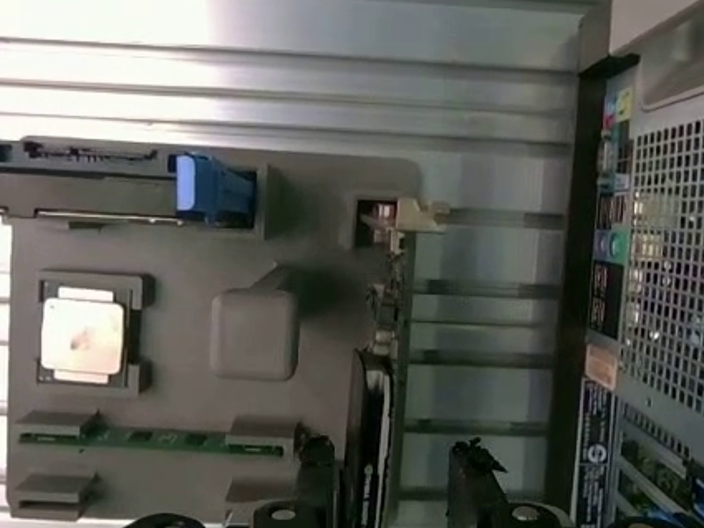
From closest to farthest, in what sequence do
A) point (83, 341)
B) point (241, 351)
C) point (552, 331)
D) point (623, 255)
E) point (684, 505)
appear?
1. point (241, 351)
2. point (684, 505)
3. point (623, 255)
4. point (83, 341)
5. point (552, 331)

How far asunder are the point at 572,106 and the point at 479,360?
0.490 ft

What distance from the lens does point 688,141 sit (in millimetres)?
256

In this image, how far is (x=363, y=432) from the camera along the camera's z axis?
0.938 ft

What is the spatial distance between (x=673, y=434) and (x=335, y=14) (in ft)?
0.861

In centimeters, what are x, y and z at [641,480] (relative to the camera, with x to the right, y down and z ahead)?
(13.5, 10.1, 29.9)

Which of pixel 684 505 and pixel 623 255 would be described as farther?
pixel 623 255

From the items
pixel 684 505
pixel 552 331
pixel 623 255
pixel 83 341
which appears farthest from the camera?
pixel 552 331

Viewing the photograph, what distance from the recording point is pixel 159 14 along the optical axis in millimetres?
351

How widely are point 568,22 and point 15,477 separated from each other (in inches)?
15.51

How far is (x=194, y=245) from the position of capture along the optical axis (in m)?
0.354

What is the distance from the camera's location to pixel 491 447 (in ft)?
1.216

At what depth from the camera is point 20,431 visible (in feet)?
1.108

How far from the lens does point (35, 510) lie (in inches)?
13.43

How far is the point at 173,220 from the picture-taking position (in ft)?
0.684

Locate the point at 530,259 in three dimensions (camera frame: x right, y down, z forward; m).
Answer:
(0.100, -0.003, 0.362)

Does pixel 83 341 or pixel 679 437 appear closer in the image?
pixel 679 437

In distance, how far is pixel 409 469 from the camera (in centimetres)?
37.2

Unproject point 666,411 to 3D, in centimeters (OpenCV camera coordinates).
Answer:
(12.8, 6.0, 26.1)

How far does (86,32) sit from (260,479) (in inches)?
10.33

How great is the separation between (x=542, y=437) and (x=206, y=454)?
0.187 metres

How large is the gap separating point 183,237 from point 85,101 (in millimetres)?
91
